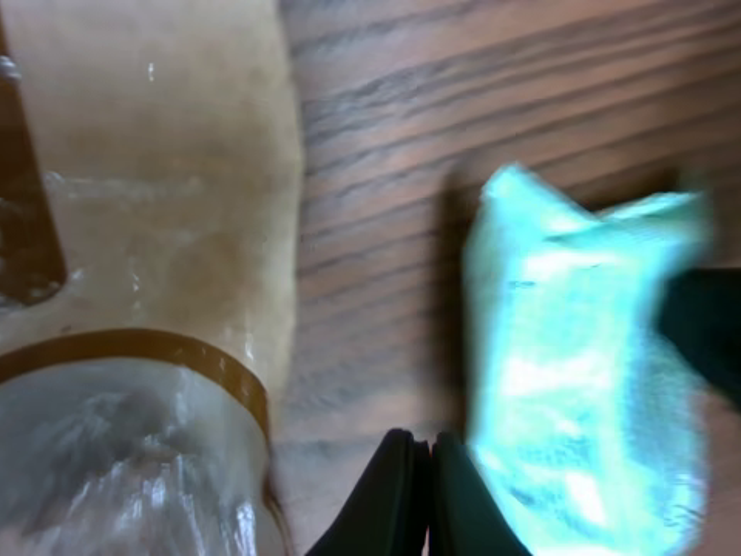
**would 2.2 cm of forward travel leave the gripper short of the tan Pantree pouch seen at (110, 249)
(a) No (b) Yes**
(a) No

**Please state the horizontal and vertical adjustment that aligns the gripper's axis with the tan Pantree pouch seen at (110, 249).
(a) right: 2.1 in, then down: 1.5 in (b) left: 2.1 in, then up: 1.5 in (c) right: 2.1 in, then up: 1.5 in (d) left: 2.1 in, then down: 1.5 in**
(b) left: 2.1 in, then up: 1.5 in

